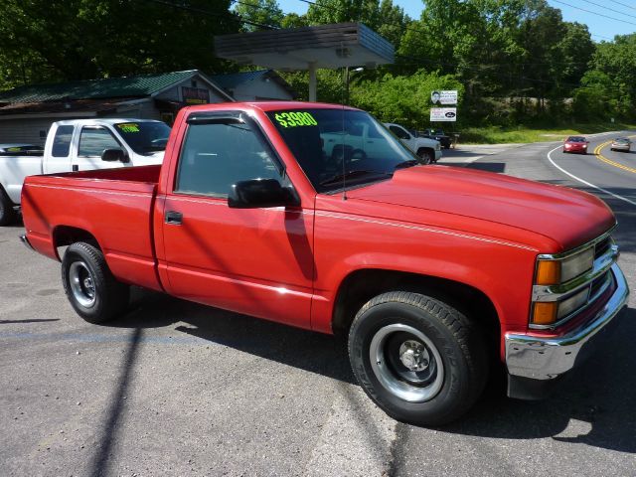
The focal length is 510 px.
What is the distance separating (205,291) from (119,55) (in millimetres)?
31927

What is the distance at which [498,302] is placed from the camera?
2596mm

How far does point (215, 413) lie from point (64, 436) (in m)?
0.88

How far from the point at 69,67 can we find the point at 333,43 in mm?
22431

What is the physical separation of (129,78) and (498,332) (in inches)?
1036

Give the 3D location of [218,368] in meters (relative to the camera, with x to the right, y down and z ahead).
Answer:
(-0.76, 0.98, 3.87)

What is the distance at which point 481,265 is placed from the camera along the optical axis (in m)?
2.61

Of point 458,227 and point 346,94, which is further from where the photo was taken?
point 346,94

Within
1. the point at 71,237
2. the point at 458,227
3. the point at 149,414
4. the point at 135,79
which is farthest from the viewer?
the point at 135,79

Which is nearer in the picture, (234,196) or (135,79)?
(234,196)

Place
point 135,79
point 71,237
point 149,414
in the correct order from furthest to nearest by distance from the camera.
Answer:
1. point 135,79
2. point 71,237
3. point 149,414

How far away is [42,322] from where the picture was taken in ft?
16.1

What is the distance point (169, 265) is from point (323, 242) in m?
1.45

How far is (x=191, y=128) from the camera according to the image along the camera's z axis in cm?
388

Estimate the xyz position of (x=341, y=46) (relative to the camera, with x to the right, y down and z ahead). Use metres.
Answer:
(0.86, -7.07, 18.80)

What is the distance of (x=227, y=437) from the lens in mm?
2988

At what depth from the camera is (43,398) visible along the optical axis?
3.49m

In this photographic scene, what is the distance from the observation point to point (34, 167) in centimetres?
948

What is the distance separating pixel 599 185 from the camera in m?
15.3

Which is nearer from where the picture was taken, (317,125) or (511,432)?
(511,432)

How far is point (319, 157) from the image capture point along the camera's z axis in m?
3.45

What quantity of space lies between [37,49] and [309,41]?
812 inches

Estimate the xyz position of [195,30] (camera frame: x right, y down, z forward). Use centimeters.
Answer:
(-808, -1370, 3366)
